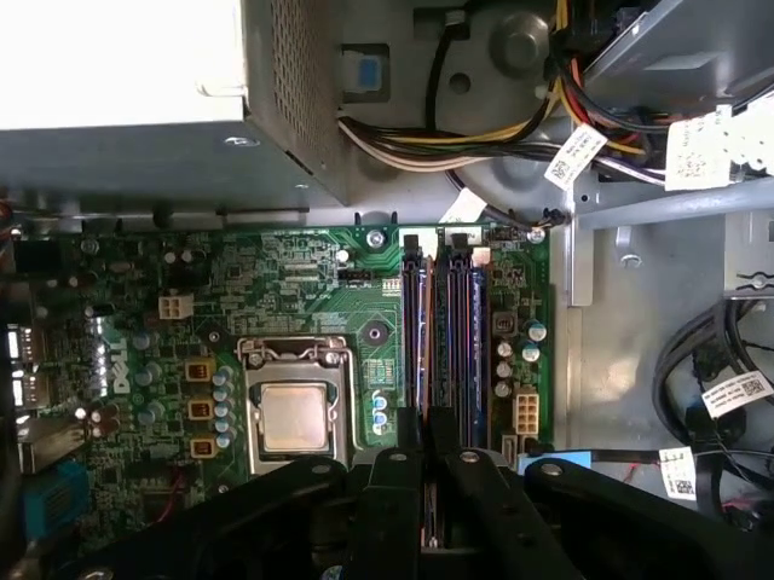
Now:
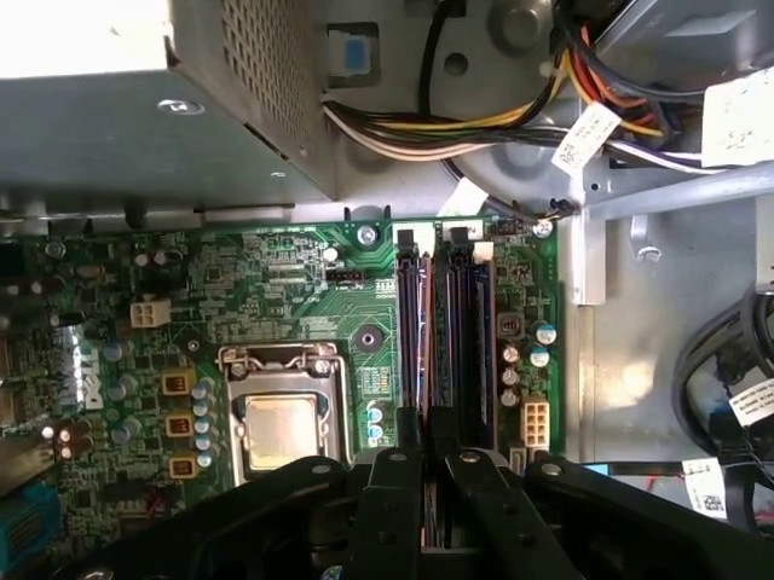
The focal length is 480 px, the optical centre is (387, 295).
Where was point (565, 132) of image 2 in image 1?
[557, 148]
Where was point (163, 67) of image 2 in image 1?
[240, 118]
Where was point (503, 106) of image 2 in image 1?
[502, 123]
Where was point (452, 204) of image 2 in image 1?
[454, 212]
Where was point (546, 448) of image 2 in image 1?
[535, 436]
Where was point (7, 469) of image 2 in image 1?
[42, 447]
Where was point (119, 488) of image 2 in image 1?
[143, 467]
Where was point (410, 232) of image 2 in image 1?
[415, 237]
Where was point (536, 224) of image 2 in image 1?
[530, 231]
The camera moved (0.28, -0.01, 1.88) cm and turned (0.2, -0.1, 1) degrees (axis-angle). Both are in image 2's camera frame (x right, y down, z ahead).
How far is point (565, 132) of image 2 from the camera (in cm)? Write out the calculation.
In image 1: (557, 148)
Lens distortion: small
Without the rotation = (557, 148) rotated by (-0.2, 0.1, -1) degrees = (555, 147)
Disparity in y = 147 - 132 = 15 px
Pixels from centre = 147 - 295 = -148 px
Depth = (focal length * move down - pixels from centre * move ahead) / disparity = (480 * (-0.01) - (-148) * 1.88) / 15 = (-4.8 - (-278.24)) / 15 = 273.44 / 15 = 18.2 cm
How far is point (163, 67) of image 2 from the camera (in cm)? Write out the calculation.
In image 1: (240, 118)
Lens distortion: small
Without the rotation = (240, 118) rotated by (-0.2, 0.1, -1) degrees = (238, 123)
Disparity in x = 238 - 163 = 75 px
Pixels from centre = 238 - 387 = -149 px
Depth = (focal length * move right - pixels from centre * move ahead) / disparity = (480 * 0.28 - (-149) * 1.88) / 75 = (134.4 - (-280.12)) / 75 = 414.52 / 75 = 5.5 cm
